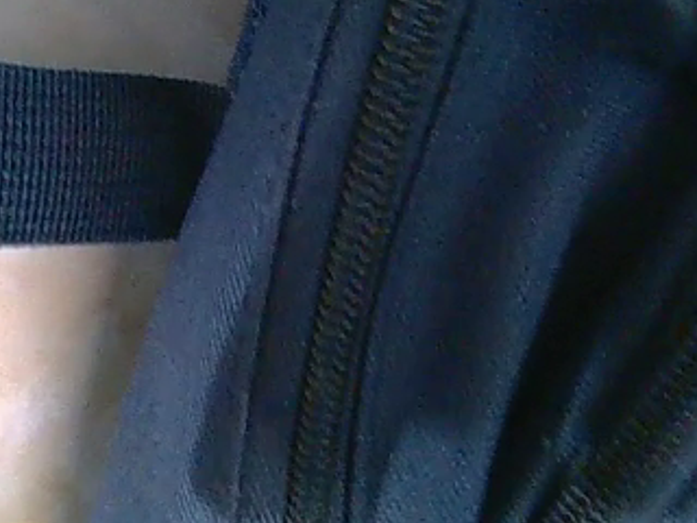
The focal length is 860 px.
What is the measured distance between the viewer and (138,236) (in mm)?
145

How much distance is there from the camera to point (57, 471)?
6.49 inches

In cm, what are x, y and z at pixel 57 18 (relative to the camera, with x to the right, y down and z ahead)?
(-4.3, -3.6, 12.2)

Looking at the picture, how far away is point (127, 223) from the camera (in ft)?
0.467

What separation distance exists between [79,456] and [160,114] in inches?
2.91

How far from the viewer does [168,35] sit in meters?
0.139

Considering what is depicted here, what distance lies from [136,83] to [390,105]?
0.051 meters

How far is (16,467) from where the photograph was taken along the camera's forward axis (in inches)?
6.13

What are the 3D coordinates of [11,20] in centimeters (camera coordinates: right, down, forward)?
(-4.8, -3.5, 11.7)

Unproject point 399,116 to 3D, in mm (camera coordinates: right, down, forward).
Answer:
(6, -17, 104)

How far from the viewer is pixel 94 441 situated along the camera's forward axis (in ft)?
0.556

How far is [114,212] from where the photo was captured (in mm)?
140

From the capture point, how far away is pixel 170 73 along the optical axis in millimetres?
143

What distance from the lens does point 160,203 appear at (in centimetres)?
14.6
